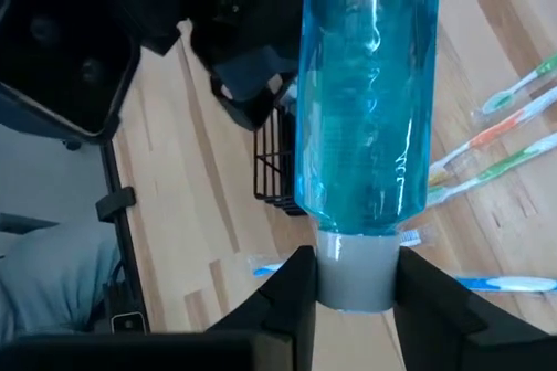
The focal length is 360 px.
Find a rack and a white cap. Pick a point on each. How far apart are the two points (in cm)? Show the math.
Rack: at (276, 166), depth ~ 42.4 cm
White cap: at (355, 271), depth ~ 8.8 cm
Offset in the image plane ~ 8.2 cm
Depth offset = 42.4 - 8.8 = 33.6 cm
Distance = sqrt(offset in the image plane**2 + depth offset**2) = sqrt(8.2**2 + 33.6**2) = 34.6 cm
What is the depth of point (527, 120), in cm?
36.0
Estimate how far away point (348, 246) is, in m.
0.09
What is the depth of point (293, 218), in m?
0.41
